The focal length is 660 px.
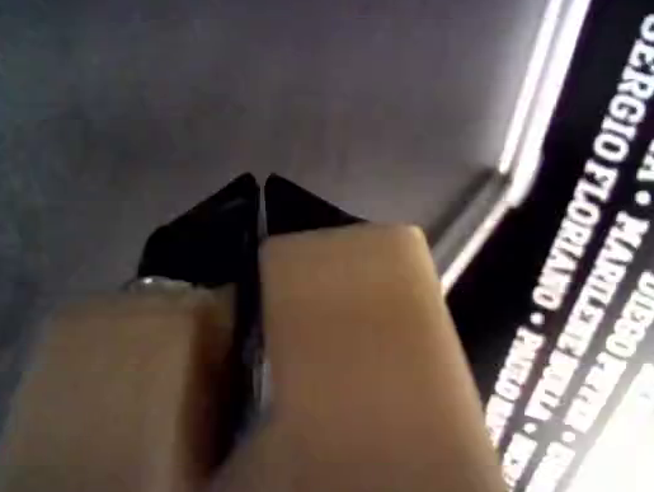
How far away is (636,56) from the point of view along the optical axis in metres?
0.554

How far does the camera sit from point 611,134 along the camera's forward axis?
601mm

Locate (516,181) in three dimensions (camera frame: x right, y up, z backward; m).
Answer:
(0.167, 0.057, -0.579)

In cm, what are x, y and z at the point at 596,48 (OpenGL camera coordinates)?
(23.5, 17.2, -57.0)

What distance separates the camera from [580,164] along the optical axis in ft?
2.079

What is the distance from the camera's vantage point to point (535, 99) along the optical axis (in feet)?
1.747

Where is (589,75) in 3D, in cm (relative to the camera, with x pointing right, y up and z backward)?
(23.5, 15.2, -58.5)

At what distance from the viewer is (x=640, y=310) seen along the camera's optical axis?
0.678 meters

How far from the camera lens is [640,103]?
1.877 ft

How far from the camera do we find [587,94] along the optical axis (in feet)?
1.951

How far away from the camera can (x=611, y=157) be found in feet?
2.009

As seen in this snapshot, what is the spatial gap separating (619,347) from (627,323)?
0.037 m

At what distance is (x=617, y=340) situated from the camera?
713mm
